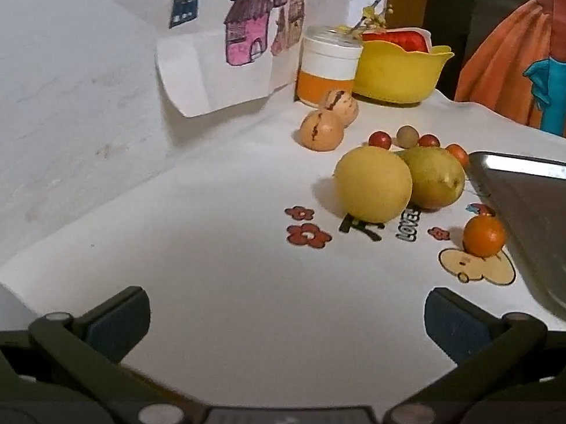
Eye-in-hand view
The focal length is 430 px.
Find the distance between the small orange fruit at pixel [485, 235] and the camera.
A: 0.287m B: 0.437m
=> A
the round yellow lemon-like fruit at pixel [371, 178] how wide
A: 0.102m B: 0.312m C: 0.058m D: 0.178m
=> C
